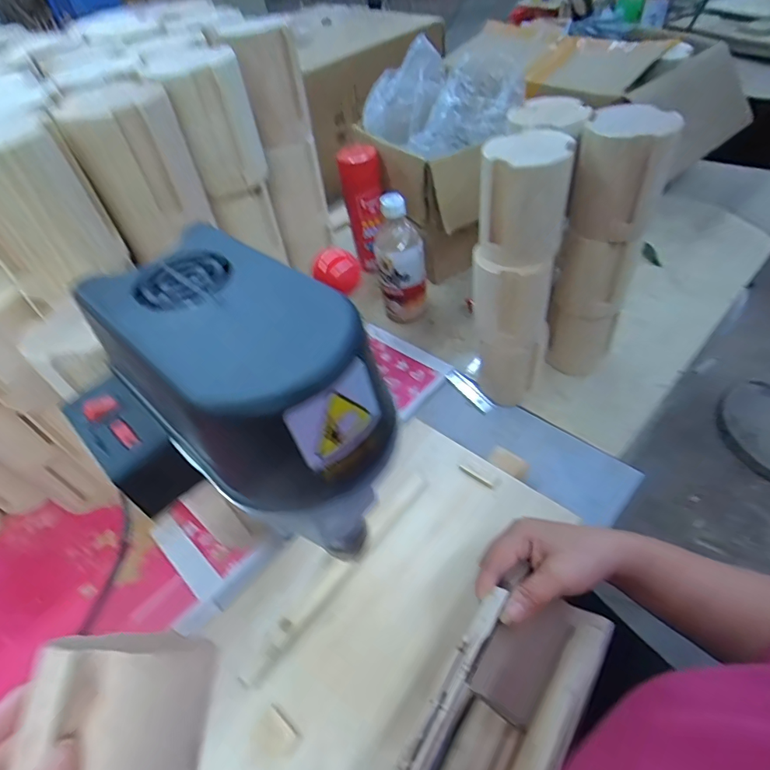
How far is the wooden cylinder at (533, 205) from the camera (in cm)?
43.8
